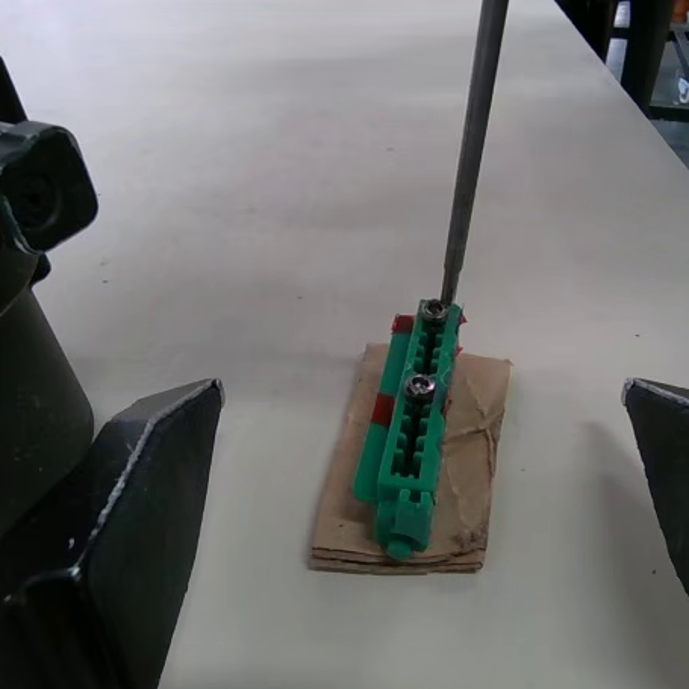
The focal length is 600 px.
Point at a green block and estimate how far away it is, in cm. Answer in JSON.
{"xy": [397, 477], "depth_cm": 9.0}
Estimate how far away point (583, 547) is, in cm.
9.2
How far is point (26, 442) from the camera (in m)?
0.094
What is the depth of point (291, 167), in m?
0.187
